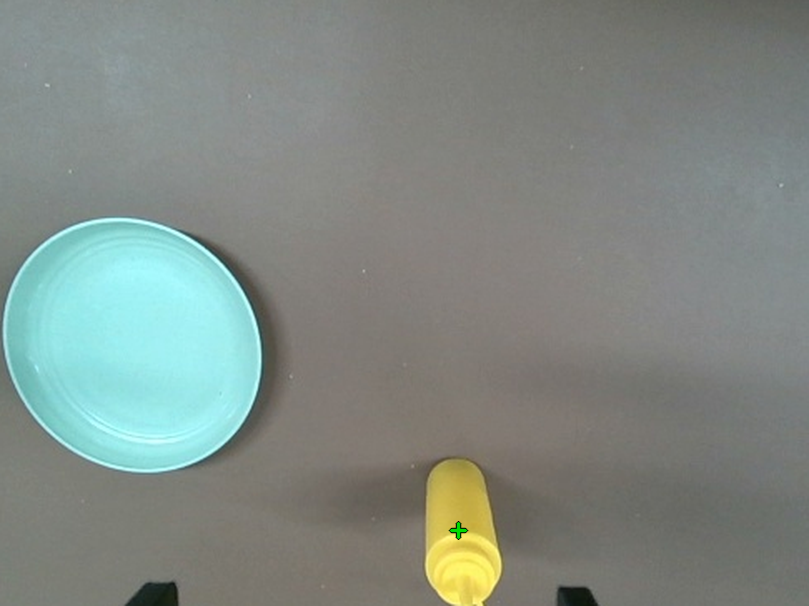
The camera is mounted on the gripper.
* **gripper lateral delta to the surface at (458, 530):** Right 4.0 cm.
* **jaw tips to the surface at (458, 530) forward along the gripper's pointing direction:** 23.4 cm.
